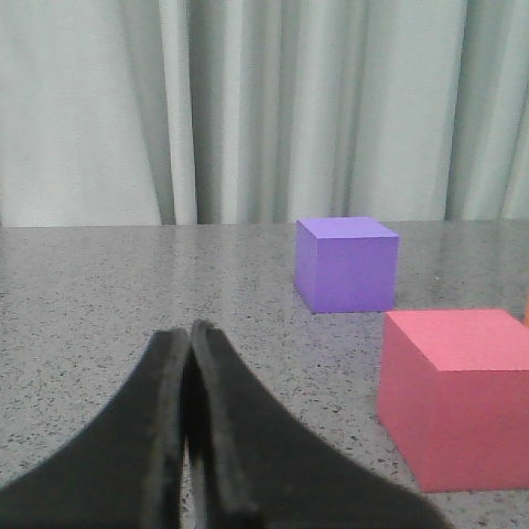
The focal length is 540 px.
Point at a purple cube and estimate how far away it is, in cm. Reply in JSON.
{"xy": [346, 254], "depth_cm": 39.9}
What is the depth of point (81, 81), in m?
0.620
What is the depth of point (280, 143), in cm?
67.5
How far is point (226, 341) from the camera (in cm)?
11.2
